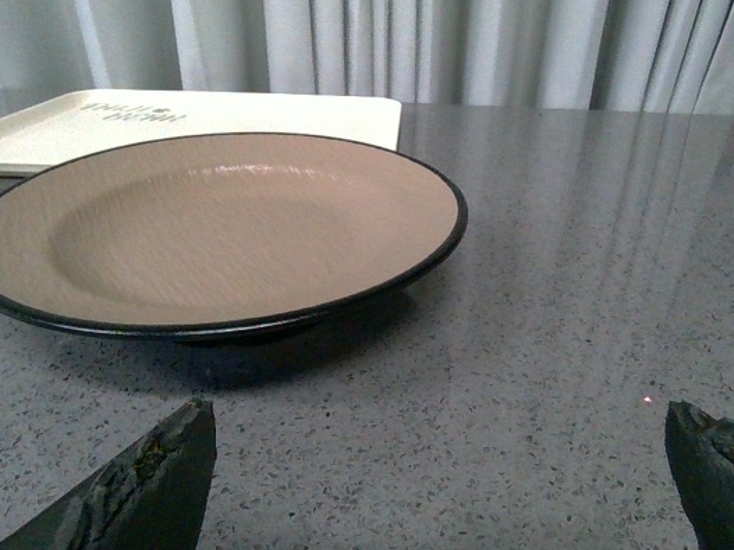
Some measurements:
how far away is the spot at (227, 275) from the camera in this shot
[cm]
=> around 25.5 cm
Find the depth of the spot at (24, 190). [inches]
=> around 10.6 in
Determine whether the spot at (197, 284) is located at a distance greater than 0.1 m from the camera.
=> yes
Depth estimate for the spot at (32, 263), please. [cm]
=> around 22.2 cm
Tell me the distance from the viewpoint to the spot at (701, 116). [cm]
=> around 64.3 cm
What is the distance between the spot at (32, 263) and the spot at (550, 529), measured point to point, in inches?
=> around 8.4 in
